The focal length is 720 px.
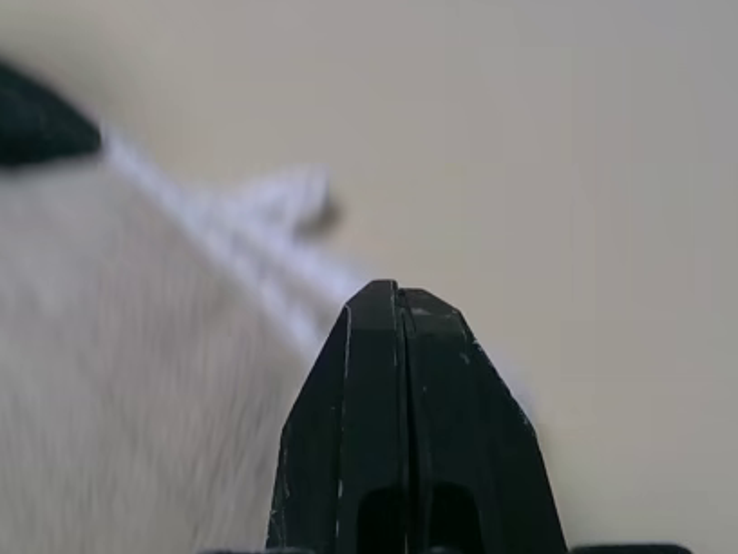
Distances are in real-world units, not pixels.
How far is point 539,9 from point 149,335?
0.676 ft

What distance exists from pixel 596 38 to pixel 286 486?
0.776 ft

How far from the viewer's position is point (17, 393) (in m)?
0.160

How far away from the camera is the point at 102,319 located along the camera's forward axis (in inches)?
6.78

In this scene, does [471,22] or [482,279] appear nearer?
[482,279]

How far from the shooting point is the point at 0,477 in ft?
0.490

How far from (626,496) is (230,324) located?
0.097 m

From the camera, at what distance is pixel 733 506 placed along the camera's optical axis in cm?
15.8

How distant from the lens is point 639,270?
0.653 ft

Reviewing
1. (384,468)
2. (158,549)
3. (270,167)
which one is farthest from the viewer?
(270,167)

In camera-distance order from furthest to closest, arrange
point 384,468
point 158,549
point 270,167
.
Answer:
point 270,167 > point 158,549 > point 384,468

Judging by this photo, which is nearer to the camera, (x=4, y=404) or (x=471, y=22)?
(x=4, y=404)

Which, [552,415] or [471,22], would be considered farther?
[471,22]

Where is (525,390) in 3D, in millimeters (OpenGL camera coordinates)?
(36, -26, -170)

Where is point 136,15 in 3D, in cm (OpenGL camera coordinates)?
(-8.8, 9.9, -26.2)

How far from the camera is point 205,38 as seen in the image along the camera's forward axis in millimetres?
255

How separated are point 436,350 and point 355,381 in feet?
0.050

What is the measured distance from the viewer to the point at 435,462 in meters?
0.093

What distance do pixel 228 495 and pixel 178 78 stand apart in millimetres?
146

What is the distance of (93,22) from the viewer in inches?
10.08

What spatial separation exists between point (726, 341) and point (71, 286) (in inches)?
6.52

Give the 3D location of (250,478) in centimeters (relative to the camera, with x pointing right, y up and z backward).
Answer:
(-2.6, -4.4, -15.5)

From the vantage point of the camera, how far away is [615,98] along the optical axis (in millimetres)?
250
